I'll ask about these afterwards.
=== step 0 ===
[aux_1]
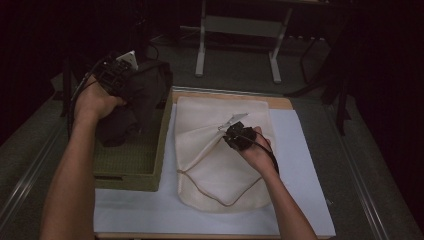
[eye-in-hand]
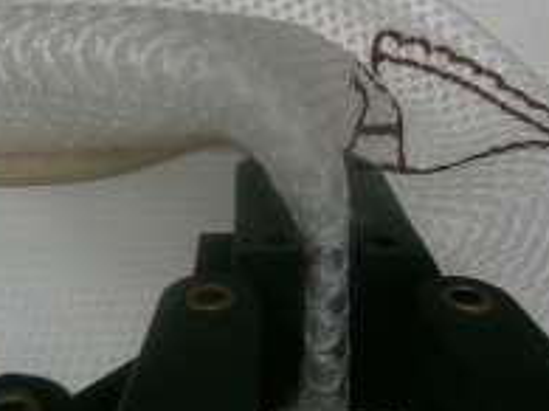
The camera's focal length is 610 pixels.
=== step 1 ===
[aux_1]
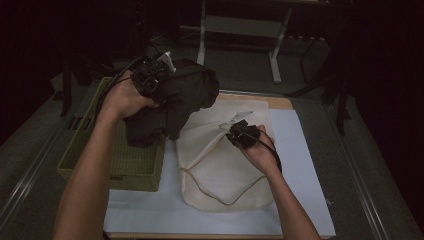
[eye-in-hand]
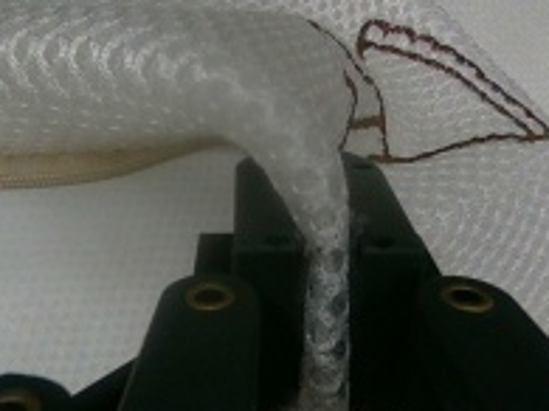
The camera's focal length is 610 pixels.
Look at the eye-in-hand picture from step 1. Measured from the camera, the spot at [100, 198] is 0.20m away.
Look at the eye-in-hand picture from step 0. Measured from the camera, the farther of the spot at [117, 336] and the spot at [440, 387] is the spot at [117, 336].
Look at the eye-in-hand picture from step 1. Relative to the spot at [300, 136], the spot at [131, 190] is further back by 0.10m.
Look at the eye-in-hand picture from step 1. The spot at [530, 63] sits 0.26m from the camera.
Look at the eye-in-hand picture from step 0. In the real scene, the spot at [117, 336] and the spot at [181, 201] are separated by 0.04m, point to point.
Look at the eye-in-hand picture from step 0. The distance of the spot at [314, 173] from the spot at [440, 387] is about 0.03m.
